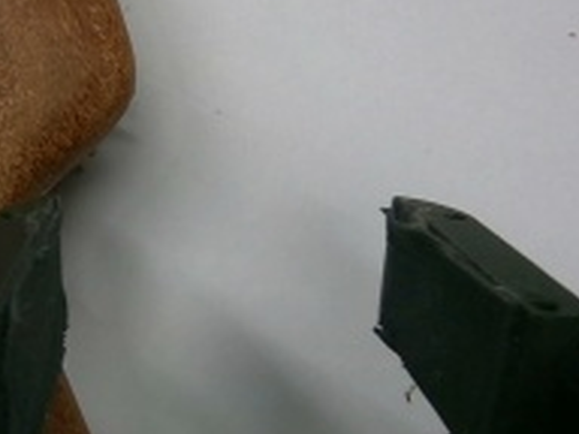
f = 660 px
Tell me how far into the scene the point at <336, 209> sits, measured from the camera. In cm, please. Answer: Estimated at 14.9 centimeters.
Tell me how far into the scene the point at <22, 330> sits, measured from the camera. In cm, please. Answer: Estimated at 6.8 centimeters.
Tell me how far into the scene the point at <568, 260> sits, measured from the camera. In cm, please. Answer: Estimated at 14.8 centimeters.
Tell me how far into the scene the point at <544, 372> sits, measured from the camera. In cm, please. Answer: Estimated at 7.4 centimeters.
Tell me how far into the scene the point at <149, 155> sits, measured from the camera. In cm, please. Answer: Estimated at 15.1 centimeters.
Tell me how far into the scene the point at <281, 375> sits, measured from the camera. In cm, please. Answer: Estimated at 13.2 centimeters.
